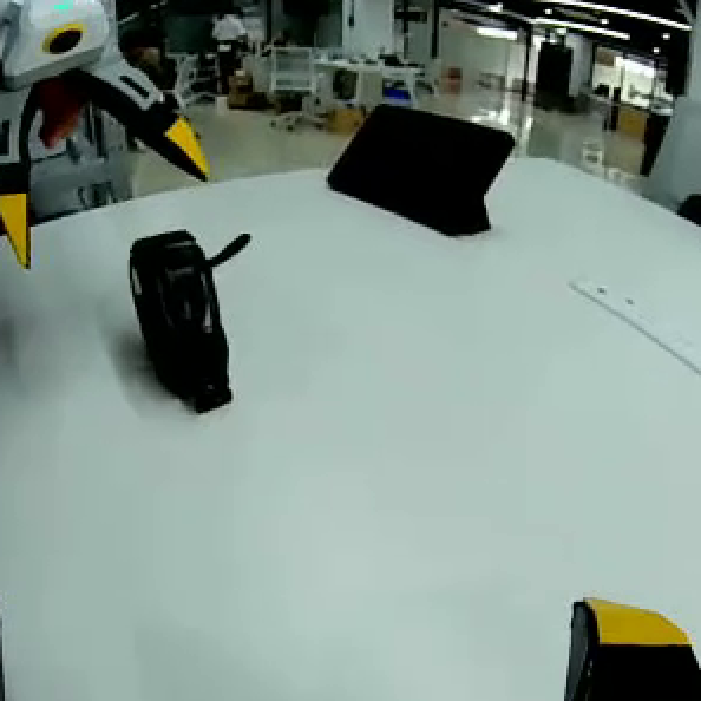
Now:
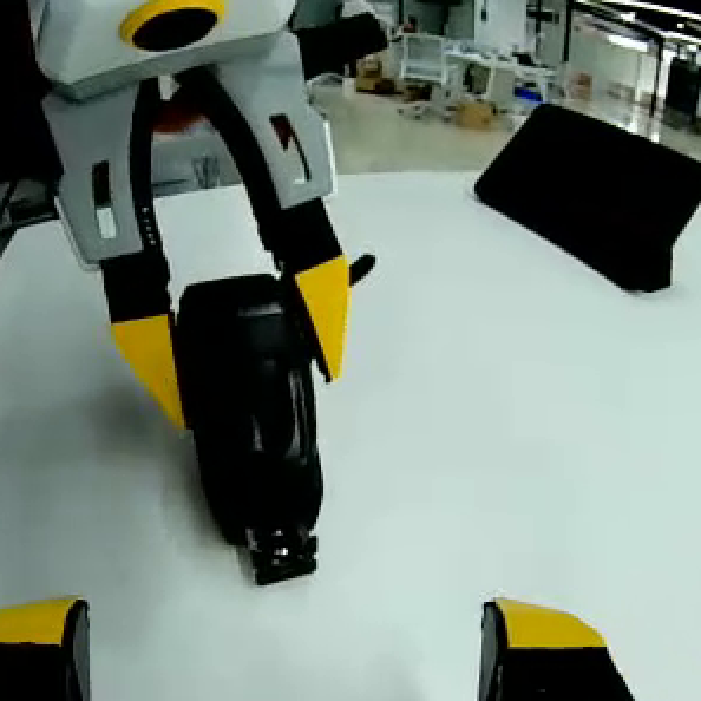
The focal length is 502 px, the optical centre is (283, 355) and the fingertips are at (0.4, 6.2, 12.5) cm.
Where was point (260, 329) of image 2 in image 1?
[180, 252]
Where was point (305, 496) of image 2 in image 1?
[224, 349]
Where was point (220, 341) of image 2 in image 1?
[165, 260]
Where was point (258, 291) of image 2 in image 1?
[177, 237]
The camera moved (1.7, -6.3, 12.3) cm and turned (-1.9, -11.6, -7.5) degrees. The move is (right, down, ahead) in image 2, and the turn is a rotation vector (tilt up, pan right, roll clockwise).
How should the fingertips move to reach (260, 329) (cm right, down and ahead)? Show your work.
Match in image 1: (180, 252)
Lens distortion: small
Corrected for the turn = (180, 252) rotated by (1.9, 11.6, 7.5) degrees = (298, 231)
Disparity in y = 231 - 329 = -98 px
Pixels from centre = 231 - 355 = -124 px
Depth = (focal length * move down - pixels from centre * move ahead) / disparity = (502 * (-6.3) - (-124) * 12.3) / (-98) = (-3162.6 - (-1525.2)) / (-98) = -1637.4 / (-98) = 16.7 cm
Right of the camera = (x - centre x) * depth / focal length = (260 - 283) * 16.7 / 502 = -0.8 cm
Down from the camera = (y - centre y) * depth / focal length = (329 - 355) * 16.7 / 502 = -0.9 cm
From the fingertips = (right, down, depth) - fingertips = (-0.8, -0.9, 16.7) - (0.4, 6.2, 12.5) = (-1.2, -7.1, 4.2) cm
Is that point where the fingertips would close? no
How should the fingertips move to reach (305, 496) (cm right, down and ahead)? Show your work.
Match in image 1: (224, 349)
Lens distortion: small
Corrected for the turn = (224, 349) rotated by (1.9, 11.6, 7.5) degrees = (328, 331)
Disparity in y = 331 - 496 = -165 px
Pixels from centre = 331 - 355 = -24 px
Depth = (focal length * move down - pixels from centre * move ahead) / disparity = (502 * (-6.3) - (-24) * 12.3) / (-165) = (-3162.6 - (-295.2)) / (-165) = -2867.4 / (-165) = 17.4 cm
Right of the camera = (x - centre x) * depth / focal length = (305 - 283) * 17.4 / 502 = 0.8 cm
Down from the camera = (y - centre y) * depth / focal length = (496 - 355) * 17.4 / 502 = 4.9 cm
From the fingertips = (right, down, depth) - fingertips = (0.8, 4.9, 17.4) - (0.4, 6.2, 12.5) = (0.4, -1.3, 4.9) cm
Is that point where the fingertips would close? no
